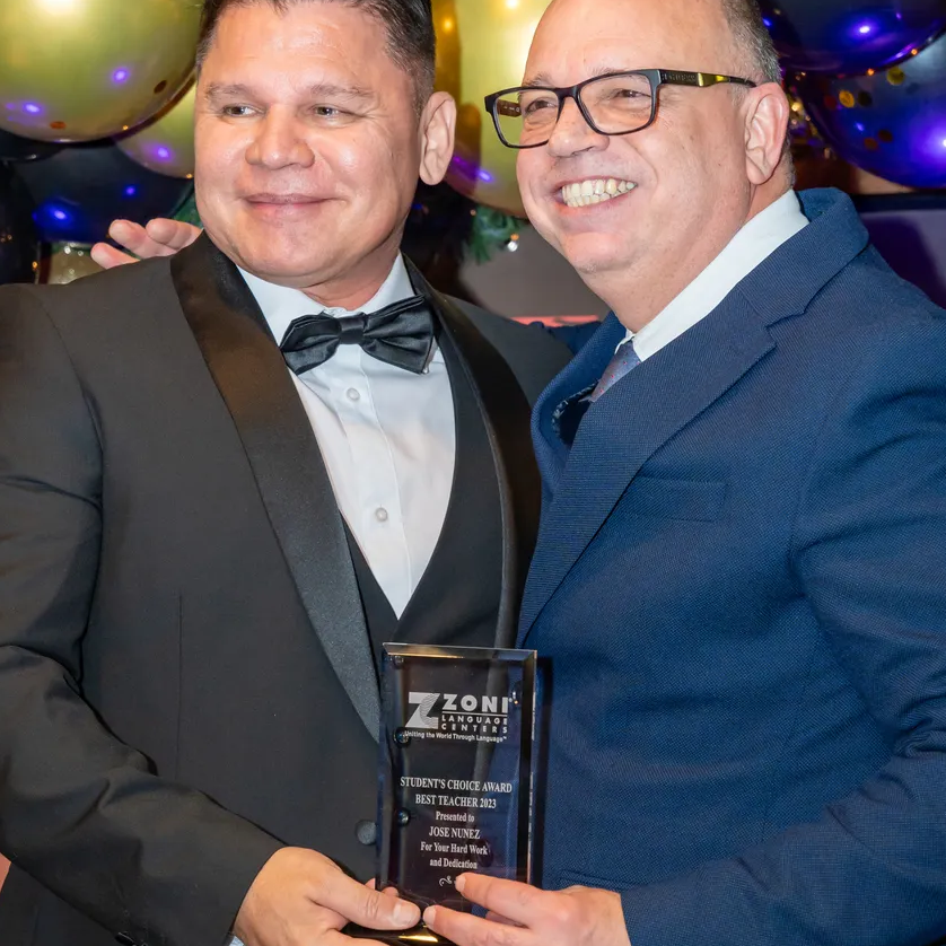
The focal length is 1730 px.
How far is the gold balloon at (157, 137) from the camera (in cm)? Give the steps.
Edges: (191, 87), (190, 177)
Actual size ≈ 13.7 cm
Size in pixels = √((191 − 190)² + (177 − 87)²) = 90 px
Depth = focal length × actual size / size in pixels = 1730 × 13.7 / 90 = 263.3 cm
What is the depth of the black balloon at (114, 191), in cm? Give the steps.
Edges: (40, 237), (188, 181)
Actual size ≈ 25.0 cm
Size in pixels = √((188 − 40)² + (237 − 181)²) = 158 px
Depth = focal length × actual size / size in pixels = 1730 × 25.0 / 158 = 273.7 cm
